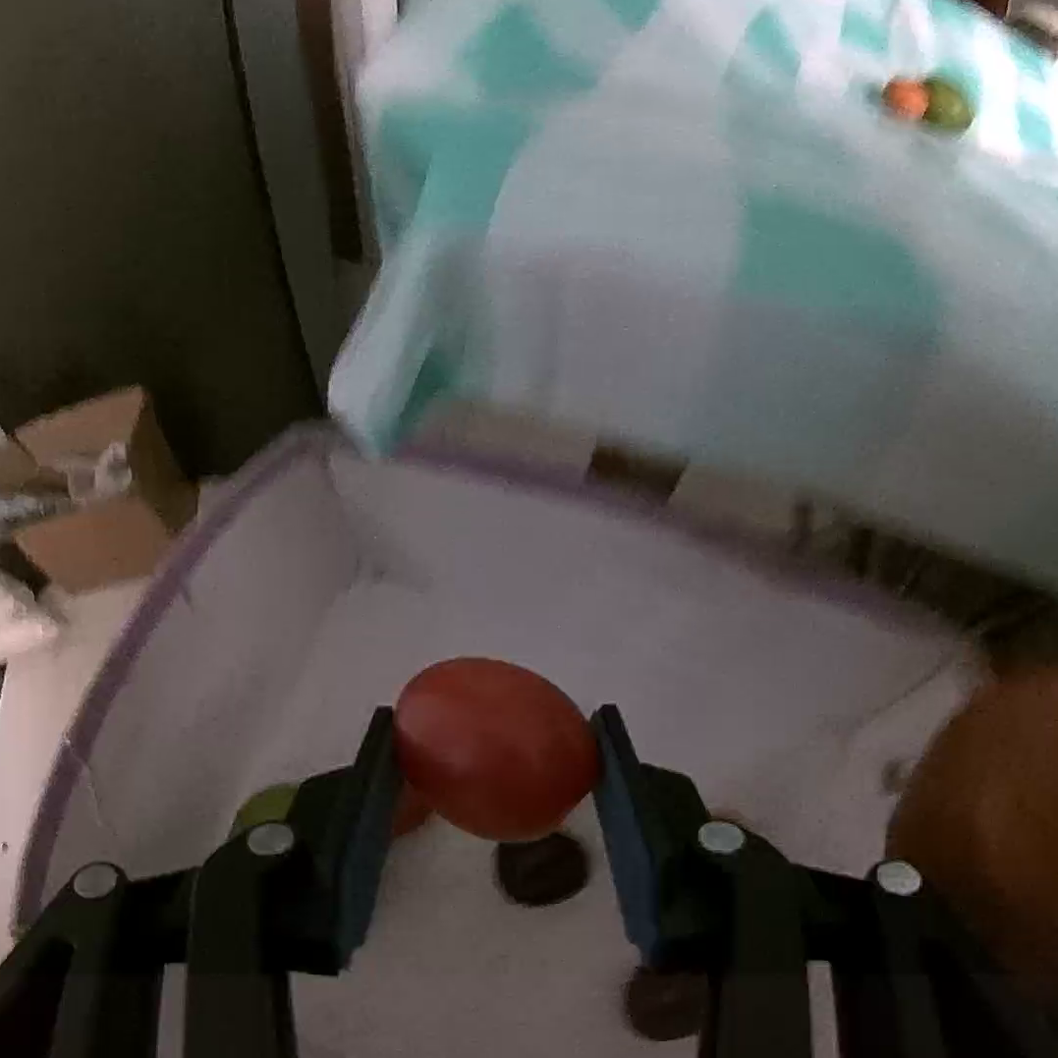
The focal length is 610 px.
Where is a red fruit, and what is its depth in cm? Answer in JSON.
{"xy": [493, 743], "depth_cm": 10.7}
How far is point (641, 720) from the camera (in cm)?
29.3
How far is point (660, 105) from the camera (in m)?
0.189
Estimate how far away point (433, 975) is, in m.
0.233
